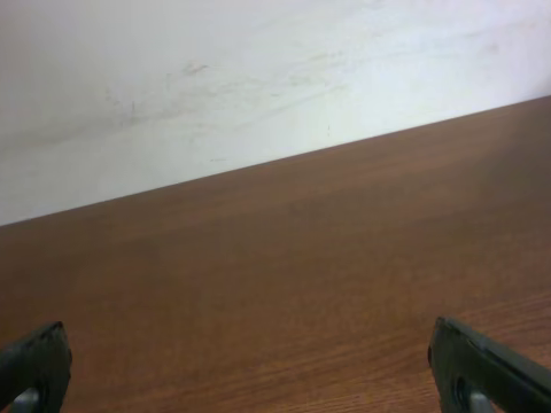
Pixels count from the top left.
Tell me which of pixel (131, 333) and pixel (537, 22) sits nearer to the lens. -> Pixel (131, 333).
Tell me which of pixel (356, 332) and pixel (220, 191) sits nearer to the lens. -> Pixel (356, 332).
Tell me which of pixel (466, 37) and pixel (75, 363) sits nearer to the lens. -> Pixel (75, 363).
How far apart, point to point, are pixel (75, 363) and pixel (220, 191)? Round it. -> 31 cm.
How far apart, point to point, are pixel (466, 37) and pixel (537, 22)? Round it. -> 11 cm.
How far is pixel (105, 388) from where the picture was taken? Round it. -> 30 cm.
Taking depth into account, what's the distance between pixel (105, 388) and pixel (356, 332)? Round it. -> 21 cm.
